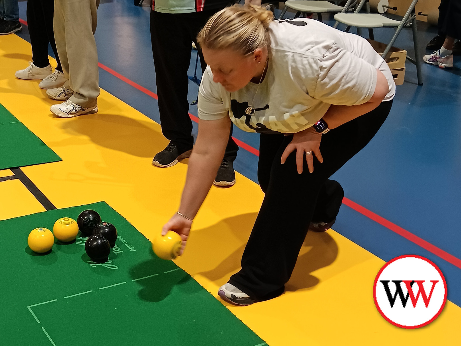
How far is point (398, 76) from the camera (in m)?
5.117
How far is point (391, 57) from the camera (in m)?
5.086
